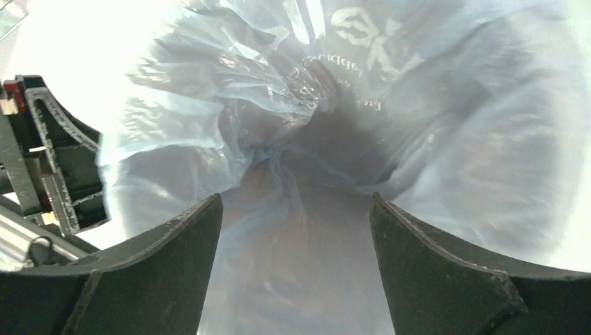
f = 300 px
camera depth of the point at (455, 269)	2.8 in
camera-nearest of the point at (251, 179) and the point at (225, 125)	The point at (225, 125)
estimated depth of the point at (190, 202)	8.6 in
the point at (459, 248) depth from viewpoint	3.3 in
the point at (291, 45) camera distance	8.9 in
viewer distance to the point at (112, 297)	2.4 in
